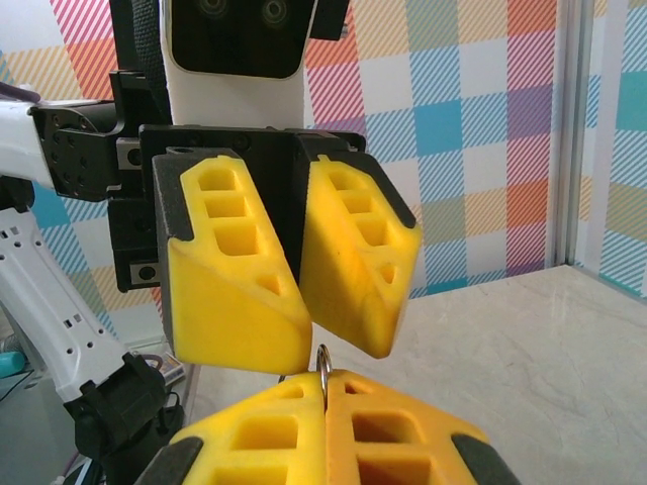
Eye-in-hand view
| depth reading for the surface at (x=436, y=439) | 0.063 m |
| depth reading for the surface at (x=641, y=334) | 0.554 m |
| depth reading for the surface at (x=632, y=319) | 0.587 m |
| depth reading for the surface at (x=18, y=57) | 0.580 m |
| depth reading for the surface at (x=548, y=197) | 0.784 m |
| depth reading for the surface at (x=582, y=231) | 0.766 m |
| dist the surface at (x=632, y=319) to the surface at (x=18, y=57) | 0.989 m |
| the surface at (x=582, y=231) / the surface at (x=436, y=439) distance | 0.862 m |
